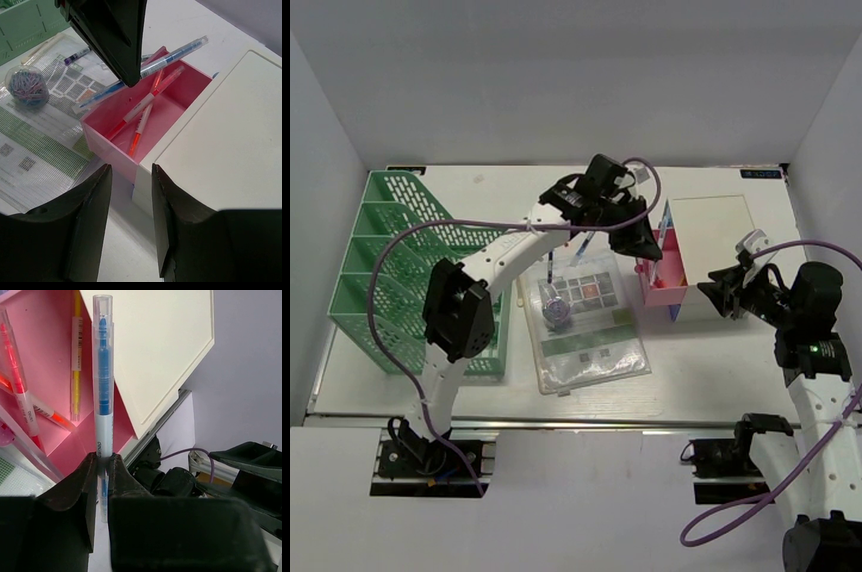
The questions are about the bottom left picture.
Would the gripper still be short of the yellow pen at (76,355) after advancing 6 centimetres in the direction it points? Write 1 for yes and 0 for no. 1
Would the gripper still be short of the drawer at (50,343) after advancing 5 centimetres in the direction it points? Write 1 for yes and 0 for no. 1
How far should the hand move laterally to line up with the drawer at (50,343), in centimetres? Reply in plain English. Compared with the fingertips, the drawer at (50,343) sits off to the side by 5.2 centimetres to the left.
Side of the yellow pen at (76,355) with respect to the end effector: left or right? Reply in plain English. For alignment with the yellow pen at (76,355), the direction of travel is left.
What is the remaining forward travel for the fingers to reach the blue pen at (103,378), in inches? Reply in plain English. Looking down the gripper's axis, the fingertips are behind the blue pen at (103,378) by 0.4 inches.
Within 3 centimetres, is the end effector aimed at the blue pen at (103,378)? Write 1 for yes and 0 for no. 0
